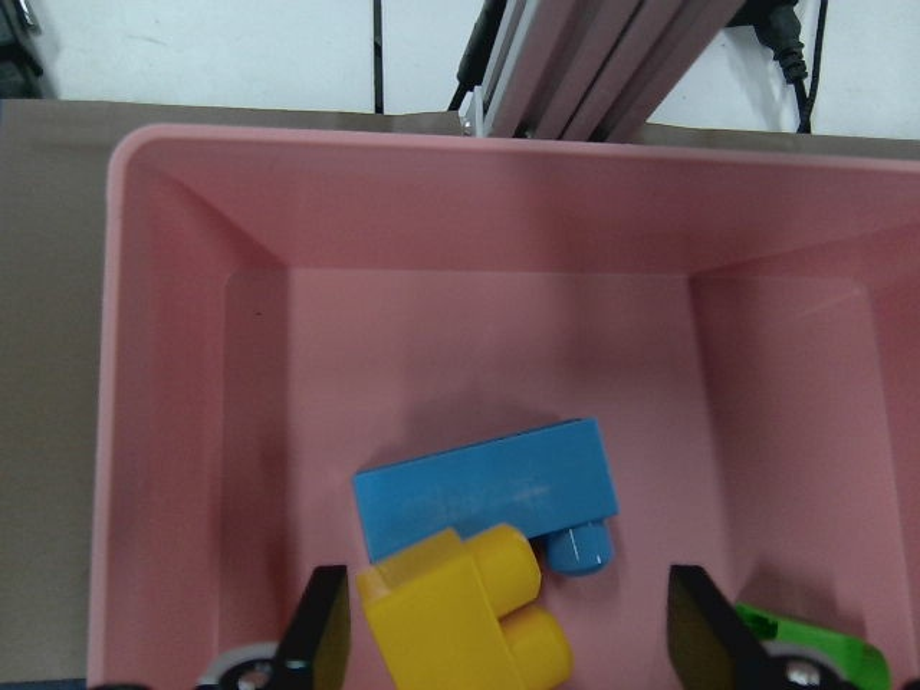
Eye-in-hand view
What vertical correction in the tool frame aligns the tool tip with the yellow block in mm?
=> 40 mm down.
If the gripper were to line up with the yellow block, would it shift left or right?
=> Left.
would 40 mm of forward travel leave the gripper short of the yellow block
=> Yep.
